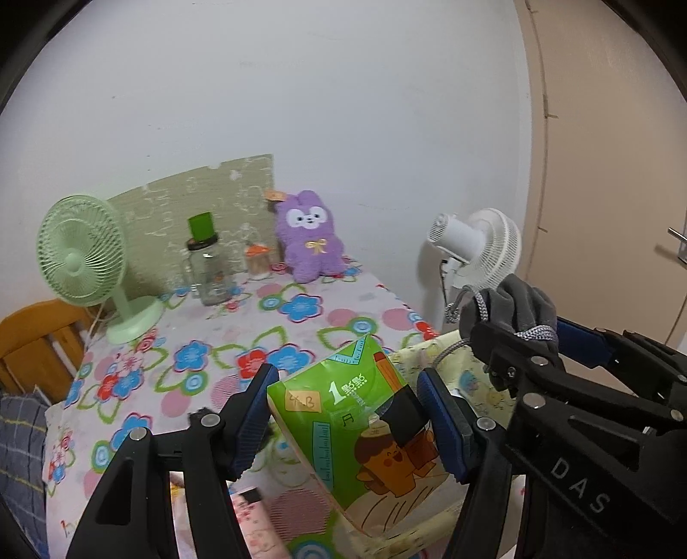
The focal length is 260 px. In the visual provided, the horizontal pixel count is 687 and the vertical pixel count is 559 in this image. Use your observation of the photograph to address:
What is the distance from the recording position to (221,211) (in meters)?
0.558

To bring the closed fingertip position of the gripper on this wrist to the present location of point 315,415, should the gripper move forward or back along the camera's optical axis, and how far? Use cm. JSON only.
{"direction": "back", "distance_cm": 3.9}

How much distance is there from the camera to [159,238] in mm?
513

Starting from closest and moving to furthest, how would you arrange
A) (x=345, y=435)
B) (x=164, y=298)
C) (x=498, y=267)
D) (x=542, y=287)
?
(x=345, y=435) < (x=164, y=298) < (x=498, y=267) < (x=542, y=287)

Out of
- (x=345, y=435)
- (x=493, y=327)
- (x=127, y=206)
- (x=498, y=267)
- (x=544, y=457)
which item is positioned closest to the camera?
(x=544, y=457)

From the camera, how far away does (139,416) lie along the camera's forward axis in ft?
0.880

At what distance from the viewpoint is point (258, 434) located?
0.085m

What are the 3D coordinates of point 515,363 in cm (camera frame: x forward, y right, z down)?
(8.4, 6.5, 2.4)

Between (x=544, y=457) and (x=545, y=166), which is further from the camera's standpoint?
(x=545, y=166)

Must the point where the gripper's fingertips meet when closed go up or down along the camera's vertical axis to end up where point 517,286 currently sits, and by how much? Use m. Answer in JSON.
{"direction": "up", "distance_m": 0.042}

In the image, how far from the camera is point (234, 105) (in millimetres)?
441

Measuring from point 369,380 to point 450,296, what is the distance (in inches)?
30.02

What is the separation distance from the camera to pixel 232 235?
597 mm

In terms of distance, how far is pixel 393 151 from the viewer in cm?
65.2

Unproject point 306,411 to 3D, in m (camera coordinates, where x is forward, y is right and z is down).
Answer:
(0.092, -0.015, 0.041)

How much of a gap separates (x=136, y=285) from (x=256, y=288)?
350 millimetres

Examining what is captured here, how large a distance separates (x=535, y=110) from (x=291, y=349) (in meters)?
1.265

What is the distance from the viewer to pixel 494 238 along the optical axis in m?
0.645

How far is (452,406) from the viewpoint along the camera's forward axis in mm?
82

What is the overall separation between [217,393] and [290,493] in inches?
6.97

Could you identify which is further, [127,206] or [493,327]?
[127,206]

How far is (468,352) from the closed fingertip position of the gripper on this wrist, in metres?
0.198

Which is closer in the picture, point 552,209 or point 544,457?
point 544,457

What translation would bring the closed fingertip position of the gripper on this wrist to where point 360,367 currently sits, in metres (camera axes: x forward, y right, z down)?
(-0.025, 0.006, -0.007)

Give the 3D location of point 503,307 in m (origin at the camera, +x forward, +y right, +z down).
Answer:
(0.117, 0.079, 0.004)
